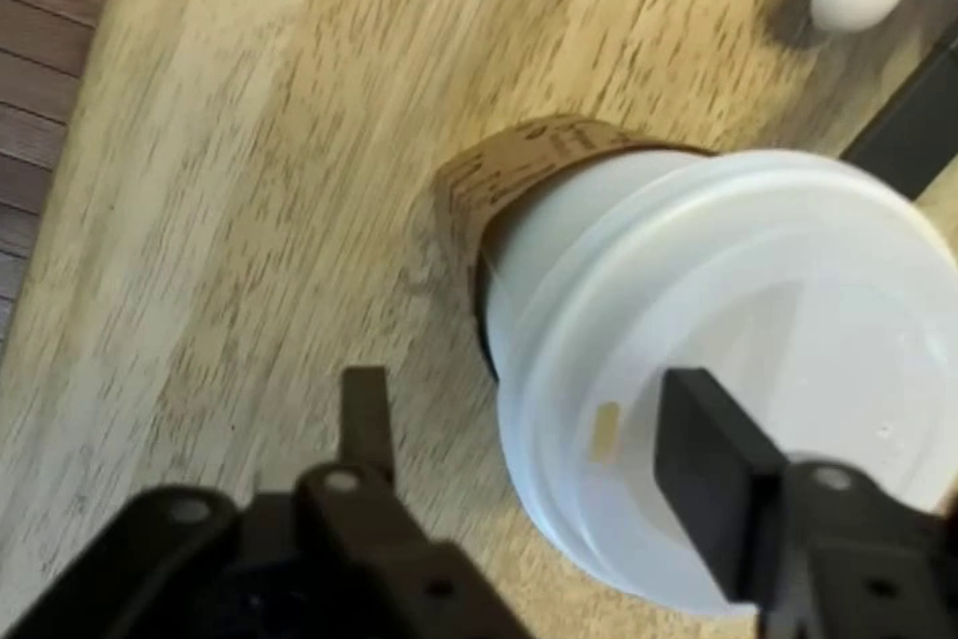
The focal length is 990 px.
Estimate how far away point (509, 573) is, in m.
0.322
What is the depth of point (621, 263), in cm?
15.5
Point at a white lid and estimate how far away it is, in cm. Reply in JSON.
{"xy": [771, 277], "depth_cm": 15.6}
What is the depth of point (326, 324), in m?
0.281
